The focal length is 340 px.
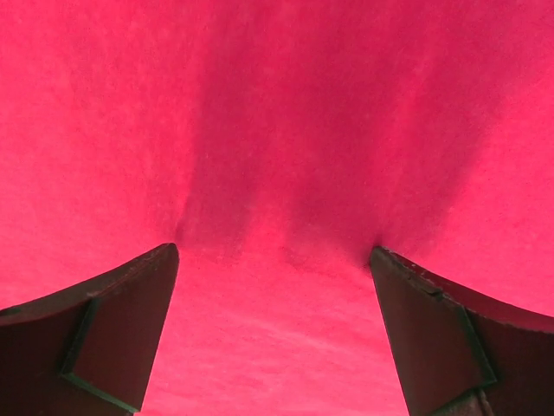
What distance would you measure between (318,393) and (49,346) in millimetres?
164

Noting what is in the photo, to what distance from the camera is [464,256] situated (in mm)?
143

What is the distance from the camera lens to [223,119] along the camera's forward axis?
12.8 centimetres

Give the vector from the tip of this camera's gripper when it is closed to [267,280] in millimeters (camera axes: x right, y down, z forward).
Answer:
(-3, 13, 11)

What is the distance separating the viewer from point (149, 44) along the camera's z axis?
0.118 m

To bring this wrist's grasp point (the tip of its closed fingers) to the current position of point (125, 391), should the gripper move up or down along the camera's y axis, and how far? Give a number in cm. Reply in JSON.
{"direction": "down", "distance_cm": 3.5}

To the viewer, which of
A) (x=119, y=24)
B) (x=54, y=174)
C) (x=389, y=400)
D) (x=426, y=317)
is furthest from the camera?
(x=389, y=400)

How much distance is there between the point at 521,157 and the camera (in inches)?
4.89

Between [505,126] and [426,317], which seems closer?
[426,317]

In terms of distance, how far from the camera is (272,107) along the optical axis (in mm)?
125

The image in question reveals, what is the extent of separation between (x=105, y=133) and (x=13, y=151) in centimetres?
4.4

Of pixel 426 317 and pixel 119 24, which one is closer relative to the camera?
pixel 426 317

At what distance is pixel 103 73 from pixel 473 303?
14.2 centimetres

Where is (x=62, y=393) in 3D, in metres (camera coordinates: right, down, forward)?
(-0.046, 0.039, 0.071)

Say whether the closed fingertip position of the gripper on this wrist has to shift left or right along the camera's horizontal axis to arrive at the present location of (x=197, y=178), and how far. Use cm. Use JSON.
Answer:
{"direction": "left", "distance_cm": 3.1}

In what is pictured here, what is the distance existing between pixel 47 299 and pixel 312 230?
0.097 m

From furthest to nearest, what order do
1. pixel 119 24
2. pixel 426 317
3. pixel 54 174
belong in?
1. pixel 54 174
2. pixel 119 24
3. pixel 426 317

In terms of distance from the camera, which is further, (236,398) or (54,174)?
(236,398)

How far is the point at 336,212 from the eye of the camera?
0.141 meters

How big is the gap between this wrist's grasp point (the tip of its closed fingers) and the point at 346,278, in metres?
0.036

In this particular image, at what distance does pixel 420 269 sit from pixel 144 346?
0.097 m

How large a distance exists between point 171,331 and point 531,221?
178 millimetres

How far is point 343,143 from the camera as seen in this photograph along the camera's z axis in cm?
12.8

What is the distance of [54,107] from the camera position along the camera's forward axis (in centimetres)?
13.2

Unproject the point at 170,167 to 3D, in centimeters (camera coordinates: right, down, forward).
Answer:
(-4.4, -1.8, 13.9)

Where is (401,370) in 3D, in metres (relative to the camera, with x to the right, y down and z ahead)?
(0.042, 0.055, 0.115)

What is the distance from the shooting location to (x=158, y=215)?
0.491 ft
